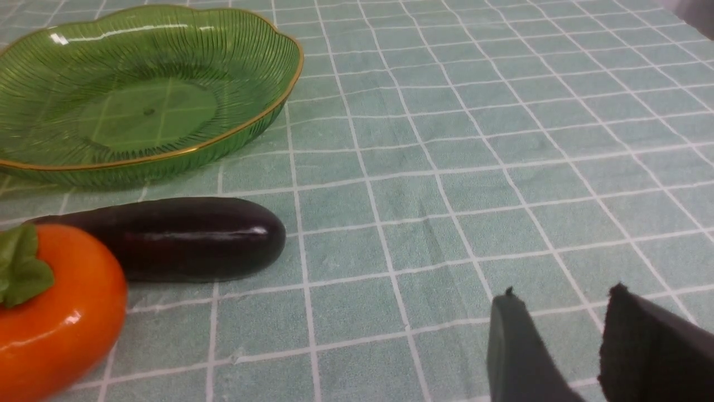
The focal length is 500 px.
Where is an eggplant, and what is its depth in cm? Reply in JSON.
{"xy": [167, 237], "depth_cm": 25.8}
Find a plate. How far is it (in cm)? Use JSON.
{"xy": [145, 105], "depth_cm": 41.9}
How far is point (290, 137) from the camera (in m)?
0.384
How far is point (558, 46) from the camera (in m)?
0.501
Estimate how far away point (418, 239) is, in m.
0.305
